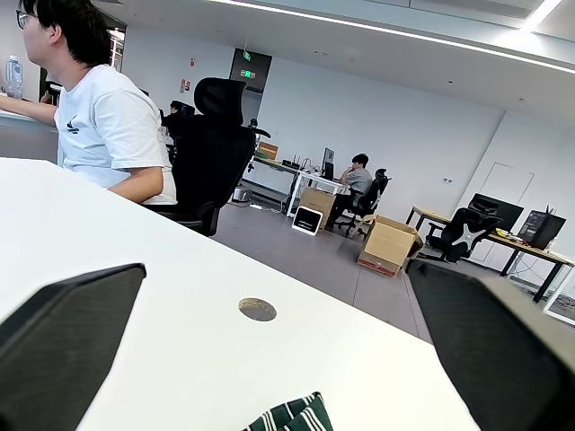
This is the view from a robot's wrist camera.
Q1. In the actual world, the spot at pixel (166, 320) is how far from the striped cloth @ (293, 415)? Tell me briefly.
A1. From the spot at pixel (166, 320) to the striped cloth @ (293, 415) it is 165 millimetres.

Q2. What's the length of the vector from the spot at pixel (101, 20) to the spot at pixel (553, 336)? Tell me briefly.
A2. From the spot at pixel (101, 20) to the spot at pixel (553, 336) it is 1206 millimetres.

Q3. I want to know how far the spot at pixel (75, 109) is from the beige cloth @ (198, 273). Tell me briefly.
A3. The camera can't see the beige cloth from here.

